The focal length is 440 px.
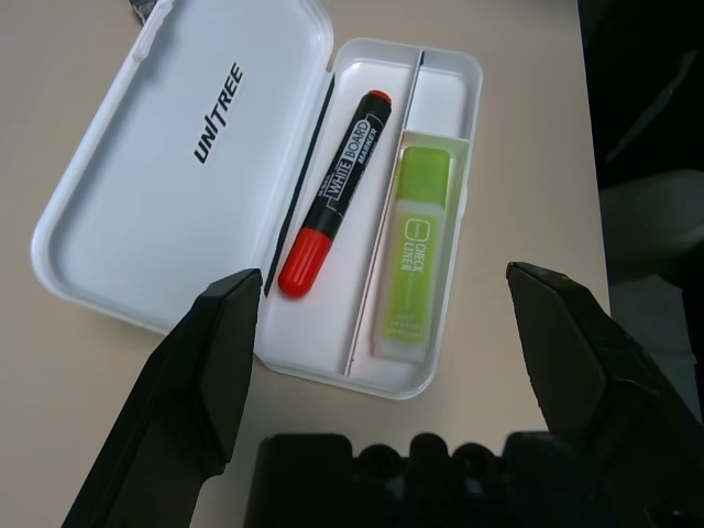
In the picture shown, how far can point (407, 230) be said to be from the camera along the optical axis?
0.209m

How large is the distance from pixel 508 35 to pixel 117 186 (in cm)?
26.0

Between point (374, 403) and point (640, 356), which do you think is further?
point (374, 403)

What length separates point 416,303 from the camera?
0.659 feet

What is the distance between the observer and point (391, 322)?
202 mm

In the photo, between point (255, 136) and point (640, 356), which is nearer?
point (640, 356)

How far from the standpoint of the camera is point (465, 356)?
20.4 cm

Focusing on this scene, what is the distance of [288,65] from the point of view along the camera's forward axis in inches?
8.95

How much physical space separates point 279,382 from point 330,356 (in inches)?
0.99

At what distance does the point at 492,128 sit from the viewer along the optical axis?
0.838 ft

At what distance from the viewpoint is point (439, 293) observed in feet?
0.688

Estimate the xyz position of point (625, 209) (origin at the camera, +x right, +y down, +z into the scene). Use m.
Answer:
(0.242, -0.050, 0.384)

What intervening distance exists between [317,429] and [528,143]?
0.644 ft

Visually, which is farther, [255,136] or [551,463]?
[255,136]

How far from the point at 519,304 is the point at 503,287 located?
10.6cm

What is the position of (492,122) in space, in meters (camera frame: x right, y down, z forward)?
(0.083, -0.085, 0.257)

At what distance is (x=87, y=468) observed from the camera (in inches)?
6.99

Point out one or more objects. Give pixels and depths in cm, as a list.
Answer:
- marker [336, 197]: 21.3 cm
